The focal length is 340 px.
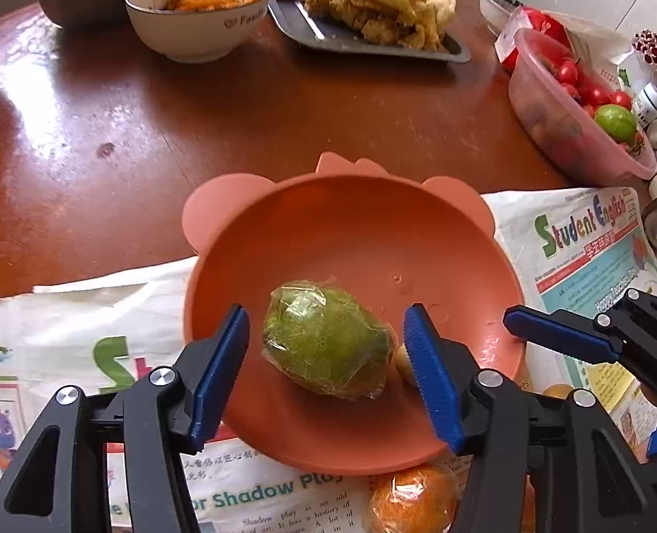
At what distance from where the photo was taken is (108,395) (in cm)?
7.4

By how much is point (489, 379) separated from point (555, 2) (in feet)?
3.213

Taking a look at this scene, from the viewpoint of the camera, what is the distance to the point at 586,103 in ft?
0.914

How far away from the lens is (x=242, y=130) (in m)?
0.193

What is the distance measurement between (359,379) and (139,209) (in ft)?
0.447

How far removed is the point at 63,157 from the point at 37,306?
99 mm

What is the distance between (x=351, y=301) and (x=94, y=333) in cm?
11.2

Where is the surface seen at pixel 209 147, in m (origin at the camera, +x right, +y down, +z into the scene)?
(-0.071, -0.069, 0.183)

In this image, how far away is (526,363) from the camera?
17.2 centimetres

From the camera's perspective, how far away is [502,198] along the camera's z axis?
0.216 meters

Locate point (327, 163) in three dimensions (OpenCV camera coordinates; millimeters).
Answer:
(0, -50, 161)

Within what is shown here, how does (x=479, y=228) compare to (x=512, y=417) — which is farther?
(x=479, y=228)

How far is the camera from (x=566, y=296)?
200 millimetres

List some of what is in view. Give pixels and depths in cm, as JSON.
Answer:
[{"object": "wrapped green fruit", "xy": [325, 342], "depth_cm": 11.0}]

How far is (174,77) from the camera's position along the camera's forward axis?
20.1cm

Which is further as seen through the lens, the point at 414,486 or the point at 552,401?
the point at 414,486

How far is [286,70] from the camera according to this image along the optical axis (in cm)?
22.8

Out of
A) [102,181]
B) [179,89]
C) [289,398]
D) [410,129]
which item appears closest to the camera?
[289,398]
